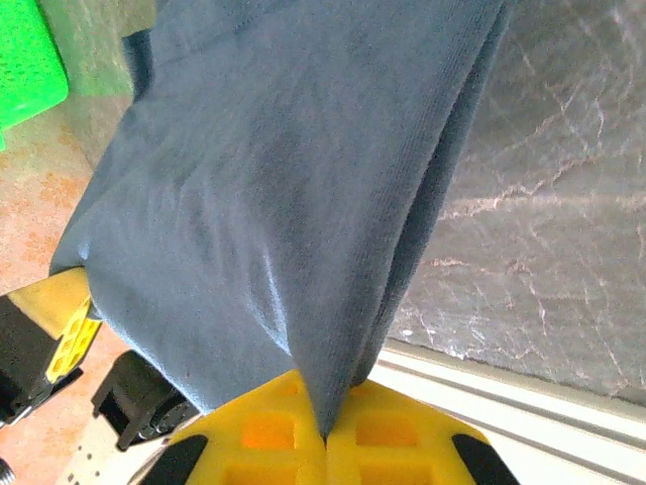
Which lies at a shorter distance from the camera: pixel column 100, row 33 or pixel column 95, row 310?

pixel column 95, row 310

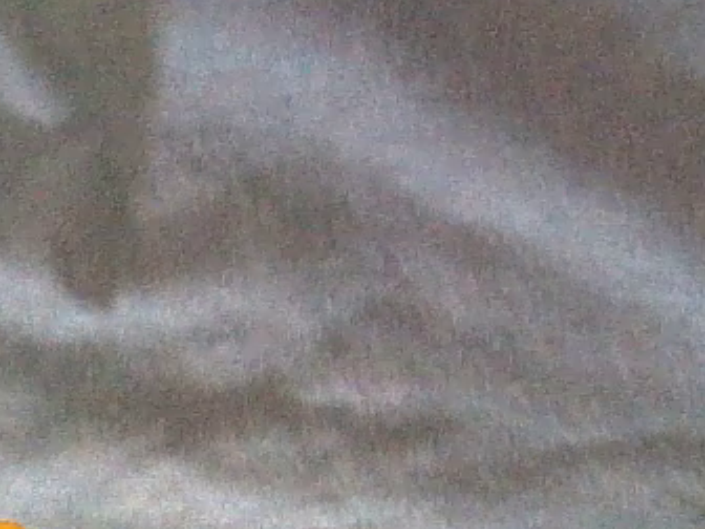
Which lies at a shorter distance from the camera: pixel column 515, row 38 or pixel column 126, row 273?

pixel column 515, row 38

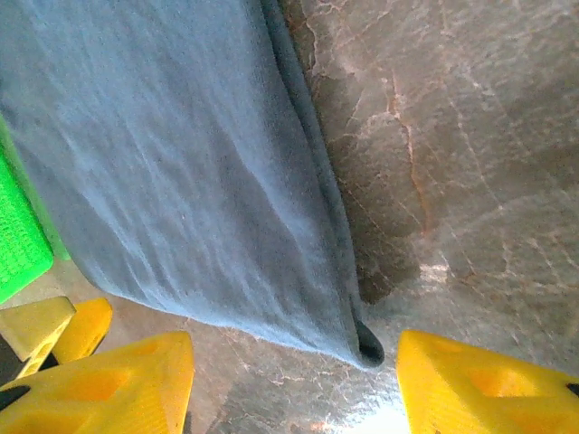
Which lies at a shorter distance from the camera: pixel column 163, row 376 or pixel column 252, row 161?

pixel column 163, row 376

